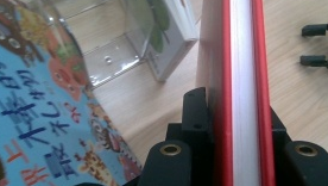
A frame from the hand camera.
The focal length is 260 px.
[request] What margin of depth does the surface at (93, 108) have over the surface at (69, 145)?
[reply] 3.8 in
[request] For this image, is the surface at (62, 149) less than 11 in away from the camera?
[reply] yes
[request] Which has the larger depth value, the surface at (26, 75) or the surface at (127, 157)?
[reply] the surface at (127, 157)
[request] how far away is the surface at (81, 170) from the camera in this shot
[reply] 8.1 in
[request] Range to the surface at (28, 108)?
[reply] 7.7 in
